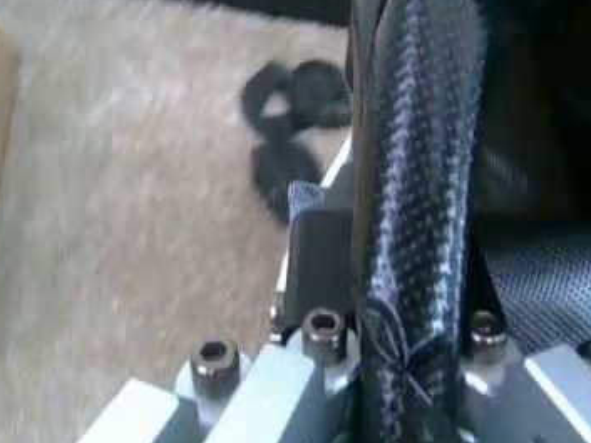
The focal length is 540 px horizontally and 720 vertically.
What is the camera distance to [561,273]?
115 millimetres

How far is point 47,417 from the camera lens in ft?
1.26

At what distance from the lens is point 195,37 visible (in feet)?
1.68

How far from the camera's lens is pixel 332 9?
0.54m

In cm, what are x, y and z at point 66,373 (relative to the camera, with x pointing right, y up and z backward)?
(-16.2, -8.1, -39.7)

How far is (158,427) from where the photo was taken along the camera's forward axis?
0.08 m

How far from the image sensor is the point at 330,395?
9.3 centimetres

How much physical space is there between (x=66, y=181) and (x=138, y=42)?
119 mm

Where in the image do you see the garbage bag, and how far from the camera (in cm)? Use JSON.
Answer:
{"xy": [416, 295], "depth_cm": 9.1}

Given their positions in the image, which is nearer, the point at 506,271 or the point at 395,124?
the point at 395,124

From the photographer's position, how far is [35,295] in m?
0.41

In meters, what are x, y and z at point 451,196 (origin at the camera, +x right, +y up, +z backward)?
(0.027, 0.003, -0.091)

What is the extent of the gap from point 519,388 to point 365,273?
0.03m

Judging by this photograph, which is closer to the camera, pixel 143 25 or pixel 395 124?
pixel 395 124

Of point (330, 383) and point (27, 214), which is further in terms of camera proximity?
point (27, 214)

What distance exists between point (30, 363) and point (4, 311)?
0.04 meters

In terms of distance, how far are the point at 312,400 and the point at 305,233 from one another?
0.141 feet

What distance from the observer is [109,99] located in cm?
47.4
